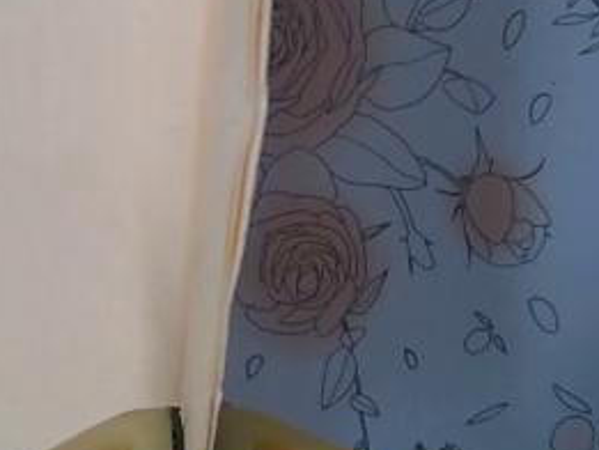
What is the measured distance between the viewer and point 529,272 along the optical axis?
0.180 meters

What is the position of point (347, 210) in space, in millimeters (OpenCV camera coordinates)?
(8, -3, 169)

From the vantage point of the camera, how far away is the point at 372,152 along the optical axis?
0.553ft

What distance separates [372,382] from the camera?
0.579ft

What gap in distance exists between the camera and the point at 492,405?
18.3 cm

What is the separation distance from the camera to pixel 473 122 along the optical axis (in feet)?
0.565

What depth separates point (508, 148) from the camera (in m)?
0.175

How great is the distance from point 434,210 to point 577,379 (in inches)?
1.77

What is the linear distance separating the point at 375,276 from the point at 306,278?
0.013m

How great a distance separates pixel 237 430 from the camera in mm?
87

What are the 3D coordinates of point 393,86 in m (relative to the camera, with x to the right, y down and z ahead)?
(0.017, -0.026, 0.167)

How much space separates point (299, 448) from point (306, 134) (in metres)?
0.089

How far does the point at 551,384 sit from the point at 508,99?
5.6cm

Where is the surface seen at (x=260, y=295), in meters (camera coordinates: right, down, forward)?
(-0.008, 0.013, 0.169)

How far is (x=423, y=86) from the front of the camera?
16.9 centimetres

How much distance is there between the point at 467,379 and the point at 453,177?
0.039 meters

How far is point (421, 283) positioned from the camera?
17.5 cm

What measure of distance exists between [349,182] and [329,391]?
39 millimetres
